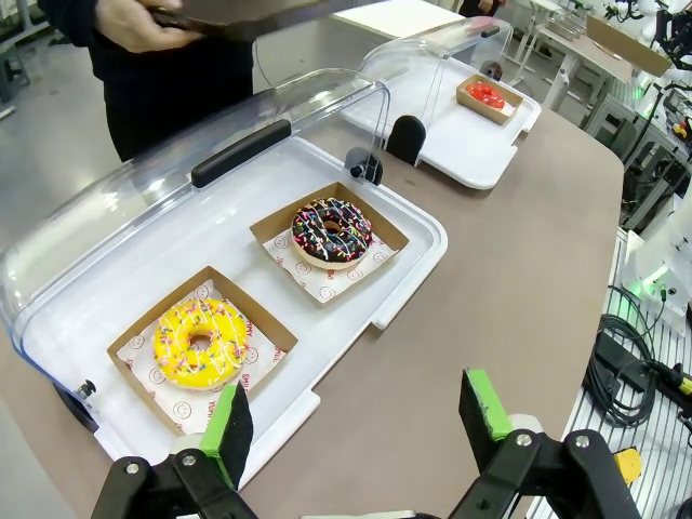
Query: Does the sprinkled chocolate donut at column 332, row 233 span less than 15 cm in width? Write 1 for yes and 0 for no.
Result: 1
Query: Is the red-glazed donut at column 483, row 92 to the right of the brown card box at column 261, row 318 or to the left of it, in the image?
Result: Right
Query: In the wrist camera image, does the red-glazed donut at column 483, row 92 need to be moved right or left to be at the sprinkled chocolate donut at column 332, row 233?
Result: Left
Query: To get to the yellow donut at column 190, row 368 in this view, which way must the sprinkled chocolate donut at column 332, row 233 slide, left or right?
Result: Left
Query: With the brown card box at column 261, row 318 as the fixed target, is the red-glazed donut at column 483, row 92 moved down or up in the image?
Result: Down
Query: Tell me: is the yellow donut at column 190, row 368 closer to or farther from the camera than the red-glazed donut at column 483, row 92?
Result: Closer
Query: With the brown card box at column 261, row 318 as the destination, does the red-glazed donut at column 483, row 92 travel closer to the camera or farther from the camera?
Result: Closer
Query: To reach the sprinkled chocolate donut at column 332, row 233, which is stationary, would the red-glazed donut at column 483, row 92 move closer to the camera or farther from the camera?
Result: Closer
